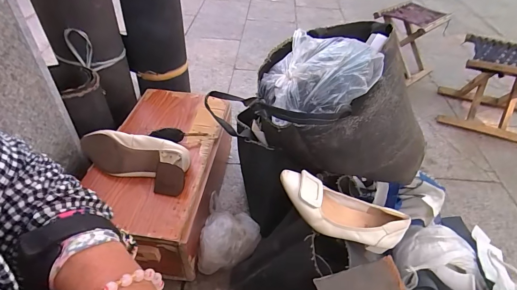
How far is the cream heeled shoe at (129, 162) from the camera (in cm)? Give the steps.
Edges: (80, 141), (187, 171)
Actual size parallel to the image plane ~ 23.3 cm
Size in pixels = sqrt((187 - 80)**2 + (171 - 141)**2) = 111 px
Focal length ~ 320 px
Distance = focal length * actual size / size in pixels = 320 * 23.3 / 111 = 67.2 cm
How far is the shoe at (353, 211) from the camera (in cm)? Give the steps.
Edges: (280, 179), (405, 234)
Actual size parallel to the image plane ~ 22.5 cm
Size in pixels = sqrt((405 - 280)**2 + (234 - 179)**2) = 137 px
Distance = focal length * actual size / size in pixels = 320 * 22.5 / 137 = 52.6 cm
